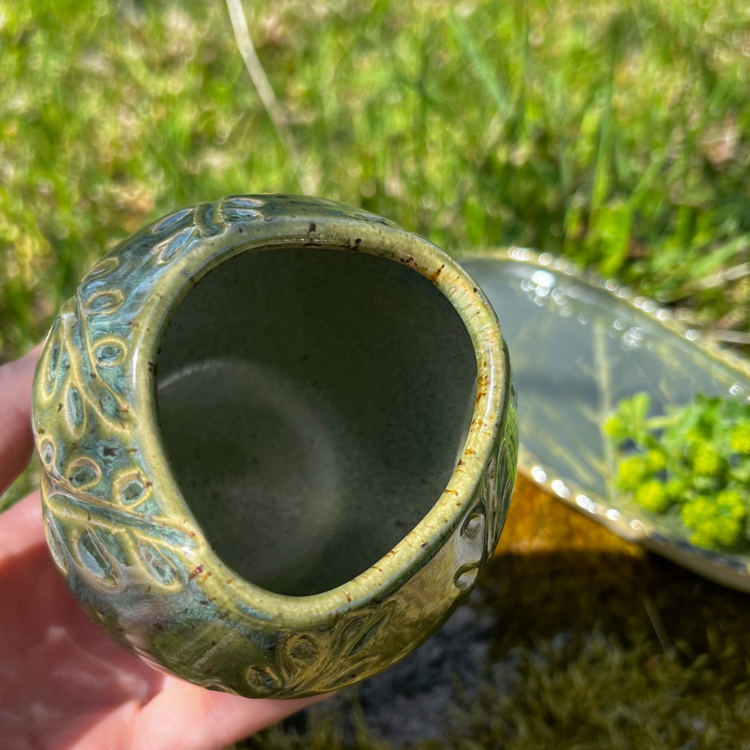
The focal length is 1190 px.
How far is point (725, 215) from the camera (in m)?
0.380
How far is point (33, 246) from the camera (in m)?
0.377
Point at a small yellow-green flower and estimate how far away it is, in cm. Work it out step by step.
Position in the image: (714, 520)
Edges: (689, 528), (745, 509)
Span in pixels = √((745 − 689)² + (528 − 509)²) = 59 px
Actual span ≈ 1.5 cm
Depth = focal length × actual span / span in pixels = 1190 × 1.5 / 59 = 30.3 cm
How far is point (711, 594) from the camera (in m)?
0.317
